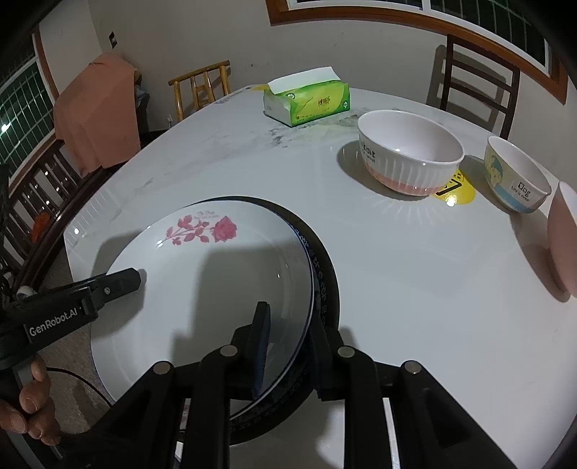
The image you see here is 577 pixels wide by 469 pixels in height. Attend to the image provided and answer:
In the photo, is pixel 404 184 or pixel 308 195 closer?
pixel 404 184

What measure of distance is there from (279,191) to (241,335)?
6.89 inches

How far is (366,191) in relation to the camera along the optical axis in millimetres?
214

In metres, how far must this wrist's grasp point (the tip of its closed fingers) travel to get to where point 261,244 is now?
0.054

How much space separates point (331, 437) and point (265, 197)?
0.223 metres

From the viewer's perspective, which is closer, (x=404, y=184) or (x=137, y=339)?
(x=137, y=339)

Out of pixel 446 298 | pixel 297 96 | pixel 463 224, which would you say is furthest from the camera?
pixel 297 96

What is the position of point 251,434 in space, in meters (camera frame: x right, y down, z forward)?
(-0.018, 0.099, 0.087)

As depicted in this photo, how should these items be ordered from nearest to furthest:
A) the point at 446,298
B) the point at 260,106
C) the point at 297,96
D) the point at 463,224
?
the point at 446,298, the point at 463,224, the point at 297,96, the point at 260,106

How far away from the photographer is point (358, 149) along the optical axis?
10.32 inches

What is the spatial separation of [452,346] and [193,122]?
609 millimetres

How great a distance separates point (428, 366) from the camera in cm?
11.4

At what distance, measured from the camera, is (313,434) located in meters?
0.104

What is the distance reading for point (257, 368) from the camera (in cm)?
7.1

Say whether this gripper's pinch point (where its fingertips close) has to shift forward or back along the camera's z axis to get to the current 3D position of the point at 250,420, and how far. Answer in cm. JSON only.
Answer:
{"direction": "back", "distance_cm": 3.6}

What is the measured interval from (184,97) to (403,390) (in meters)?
1.933

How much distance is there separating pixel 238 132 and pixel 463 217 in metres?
0.362

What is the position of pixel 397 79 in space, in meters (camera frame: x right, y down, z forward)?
(0.517, -0.778, 0.690)

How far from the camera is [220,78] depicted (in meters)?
1.032

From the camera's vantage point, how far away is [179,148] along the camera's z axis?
36.1 centimetres

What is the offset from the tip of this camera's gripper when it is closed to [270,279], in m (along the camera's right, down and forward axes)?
(-0.011, -0.017, 0.019)

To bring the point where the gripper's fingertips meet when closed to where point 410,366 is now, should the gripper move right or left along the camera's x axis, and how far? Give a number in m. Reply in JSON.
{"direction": "right", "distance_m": 0.043}

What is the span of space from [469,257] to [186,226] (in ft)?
0.854

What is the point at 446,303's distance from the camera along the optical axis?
136mm

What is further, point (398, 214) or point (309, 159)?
point (309, 159)

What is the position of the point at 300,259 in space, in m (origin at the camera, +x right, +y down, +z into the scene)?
(0.009, 0.006, 0.132)

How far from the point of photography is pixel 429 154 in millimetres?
203
